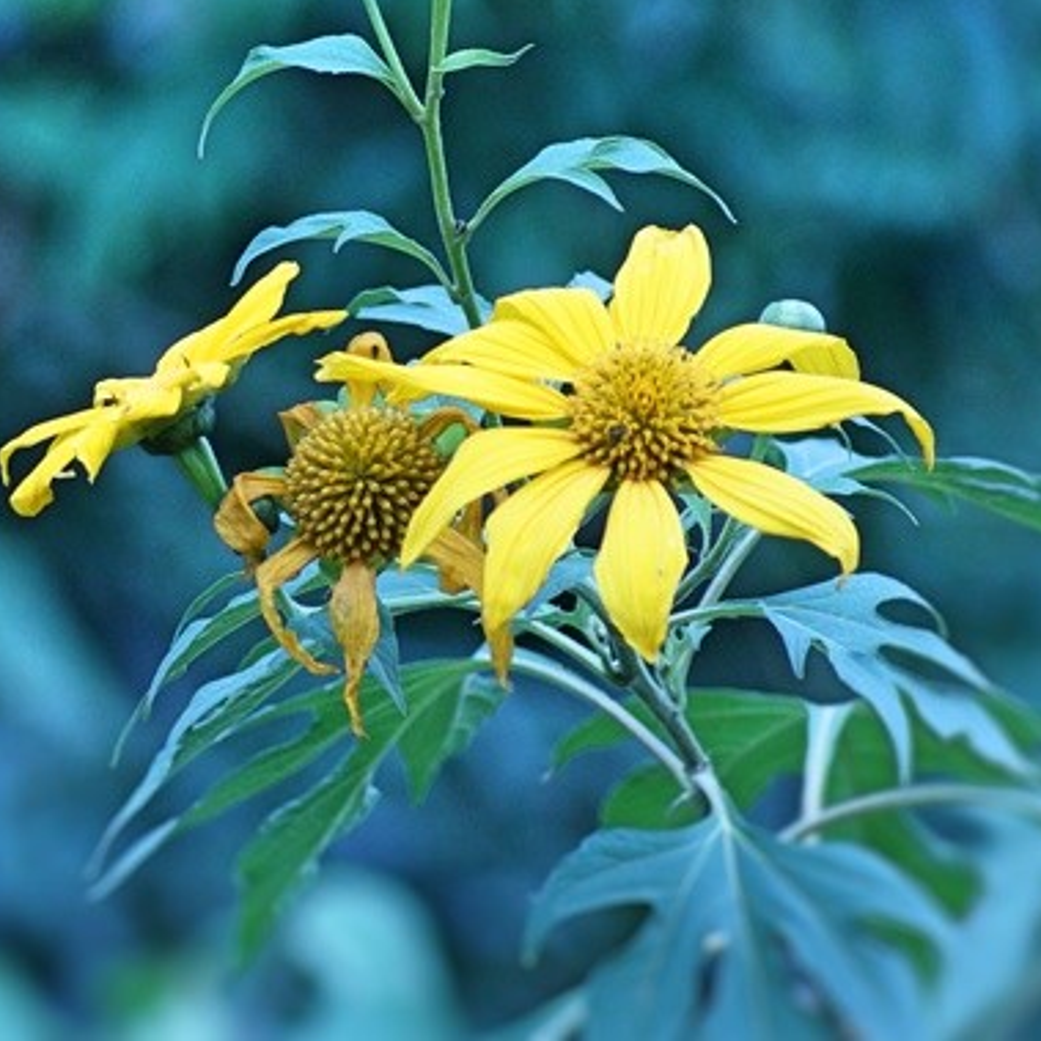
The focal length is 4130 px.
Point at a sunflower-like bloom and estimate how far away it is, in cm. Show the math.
Position in the image: (624, 432)
Edges: (317, 377), (899, 399)
Size in pixels = √((899 − 317)² + (399 − 377)²) = 582 px
True size ≈ 9.4 cm
Distance from the camera = focal length × true size ÷ size in pixels = 4130 × 9.4 ÷ 582 = 66.7 cm
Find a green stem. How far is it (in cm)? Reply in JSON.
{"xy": [432, 94], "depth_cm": 67.5}
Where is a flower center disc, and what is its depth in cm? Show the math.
Position in the image: (361, 482)
Edges: (317, 550), (405, 413)
Size in pixels = √((405 − 317)² + (550 − 413)²) = 163 px
True size ≈ 2.7 cm
Distance from the camera = focal length × true size ÷ size in pixels = 4130 × 2.7 ÷ 163 = 68.4 cm
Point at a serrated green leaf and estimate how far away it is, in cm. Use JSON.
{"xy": [1039, 512], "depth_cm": 74.8}
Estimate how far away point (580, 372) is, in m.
0.662
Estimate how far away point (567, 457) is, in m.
0.654
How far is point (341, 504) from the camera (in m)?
0.669
